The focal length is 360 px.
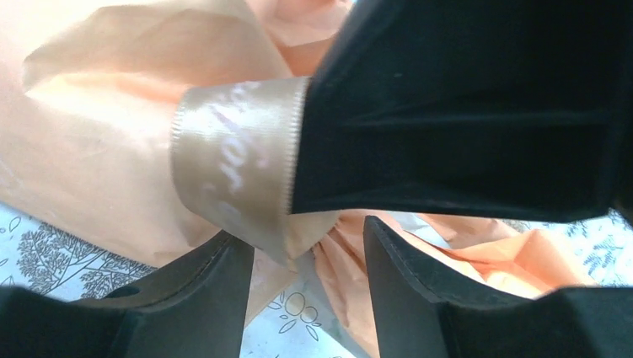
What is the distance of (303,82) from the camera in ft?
0.263

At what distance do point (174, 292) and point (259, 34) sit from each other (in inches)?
4.90

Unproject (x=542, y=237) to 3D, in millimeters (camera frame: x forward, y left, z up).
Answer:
(196, -123, -32)

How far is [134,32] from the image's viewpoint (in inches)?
5.32

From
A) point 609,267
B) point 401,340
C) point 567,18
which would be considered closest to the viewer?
point 567,18

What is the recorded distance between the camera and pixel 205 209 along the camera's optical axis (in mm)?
90

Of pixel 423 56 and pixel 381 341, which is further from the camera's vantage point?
pixel 381 341

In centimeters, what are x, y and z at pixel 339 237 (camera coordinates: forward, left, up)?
(17.7, -1.1, -2.9)

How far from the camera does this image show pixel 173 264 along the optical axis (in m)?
0.093

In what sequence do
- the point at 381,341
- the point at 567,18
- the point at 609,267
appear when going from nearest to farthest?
the point at 567,18 → the point at 381,341 → the point at 609,267

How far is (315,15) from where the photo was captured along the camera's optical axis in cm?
17.6

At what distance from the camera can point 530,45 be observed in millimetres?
67

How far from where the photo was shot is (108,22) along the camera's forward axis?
5.04 inches

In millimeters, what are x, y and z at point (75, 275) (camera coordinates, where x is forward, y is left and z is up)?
(199, 133, -53)

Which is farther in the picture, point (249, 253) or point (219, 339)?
point (249, 253)

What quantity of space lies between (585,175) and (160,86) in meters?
0.148

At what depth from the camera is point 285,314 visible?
0.672ft

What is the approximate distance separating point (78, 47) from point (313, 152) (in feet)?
0.340

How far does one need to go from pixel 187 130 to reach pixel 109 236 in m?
0.111

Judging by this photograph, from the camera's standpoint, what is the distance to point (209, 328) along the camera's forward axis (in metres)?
0.084

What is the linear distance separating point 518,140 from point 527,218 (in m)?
0.017

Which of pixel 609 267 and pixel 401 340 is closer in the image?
pixel 401 340

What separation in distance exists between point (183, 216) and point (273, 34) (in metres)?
0.098
